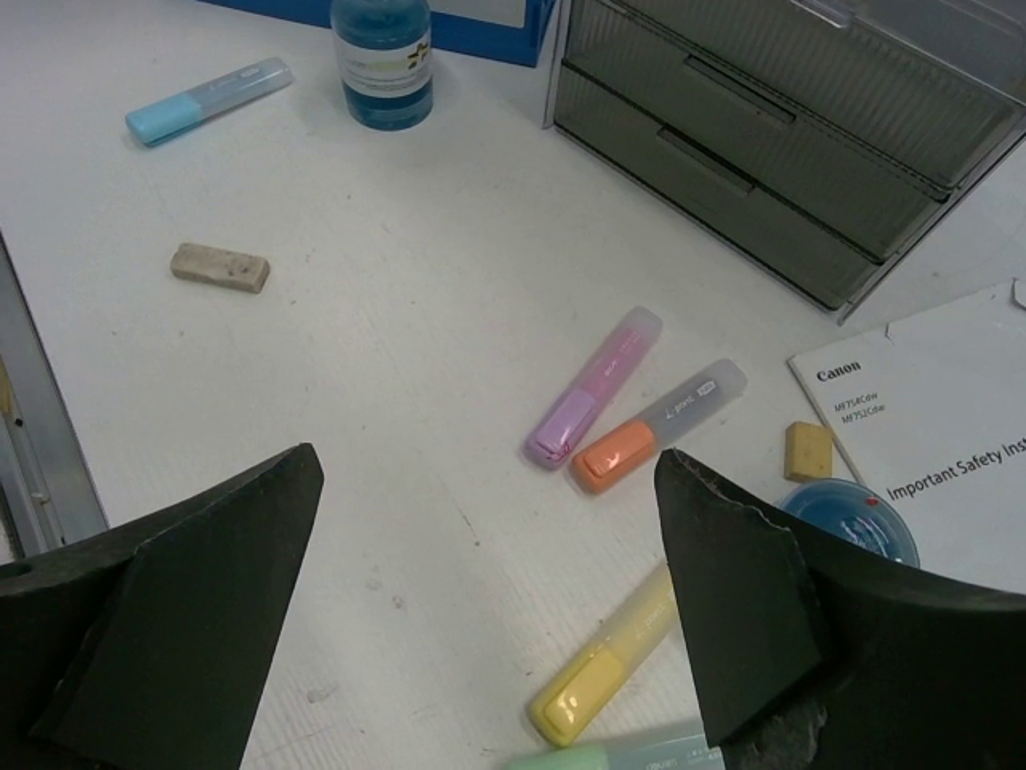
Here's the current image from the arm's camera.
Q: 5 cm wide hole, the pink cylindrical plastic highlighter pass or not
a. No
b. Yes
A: b
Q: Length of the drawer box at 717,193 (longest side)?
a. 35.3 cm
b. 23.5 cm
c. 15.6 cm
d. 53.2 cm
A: b
